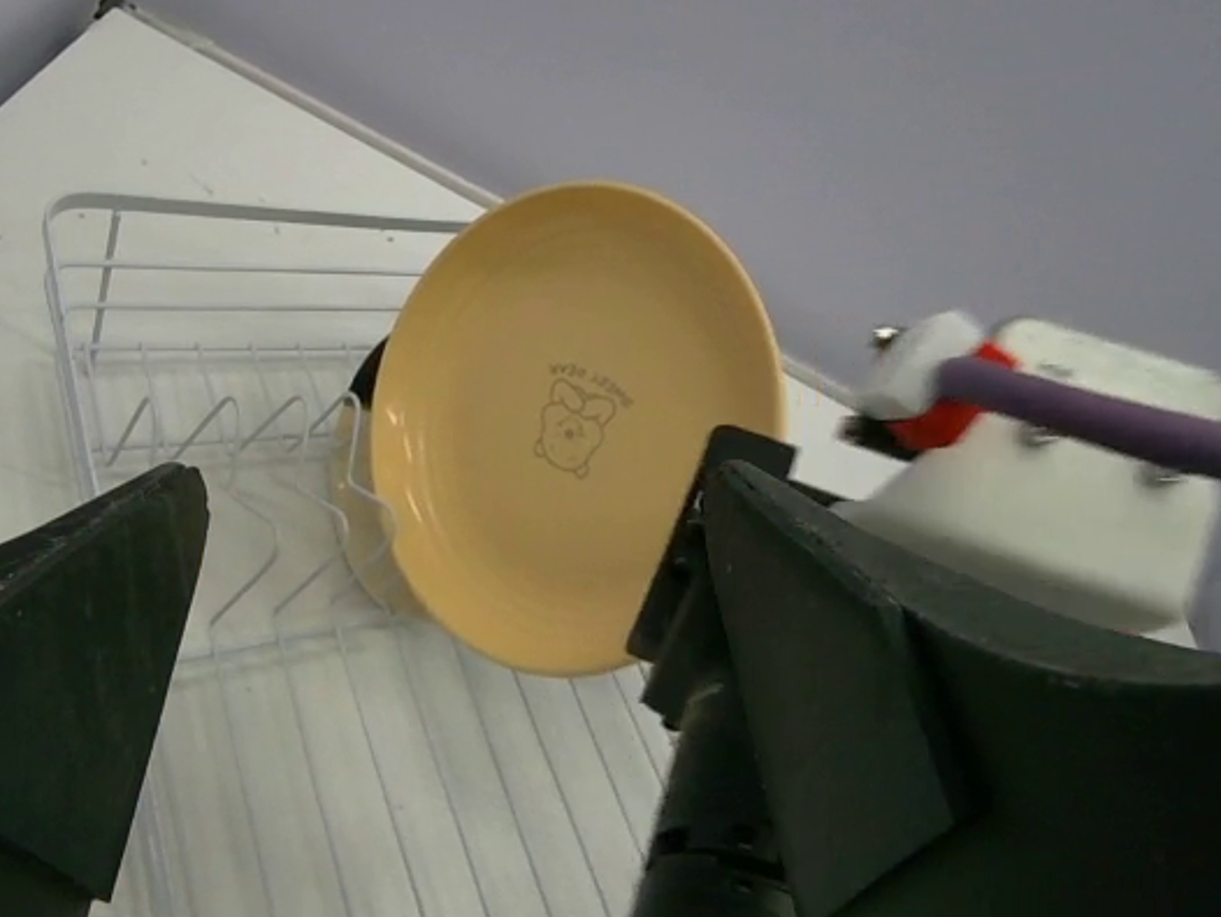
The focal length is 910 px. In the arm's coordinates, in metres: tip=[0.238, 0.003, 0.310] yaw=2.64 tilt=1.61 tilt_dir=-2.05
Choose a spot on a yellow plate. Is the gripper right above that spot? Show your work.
Yellow plate: at (579, 428)
Going straight down, the gripper lands at: (130, 885)
Offset right in the image ≈ 0.113 m
Offset up in the image ≈ 0.147 m
Image right, in the arm's axes = (cos(yaw), sin(yaw)) = (cos(2.64), sin(2.64)) = (-0.877, 0.481)
Image up, in the arm's axes = (-sin(yaw), cos(yaw)) = (-0.481, -0.877)
Move = offset right × image right + offset up × image up = 0.113 × (-0.877, 0.481) + 0.147 × (-0.481, -0.877) = (-0.170, -0.075) m
Target = tip + move = (0.238, 0.003) + (-0.170, -0.075) = (0.068, -0.072) m
Distance to move = √((-0.170)² + (-0.075)²) = 0.186 m
Lined up (within 0.02 m)? 0.186 ≥ 0.02, so no
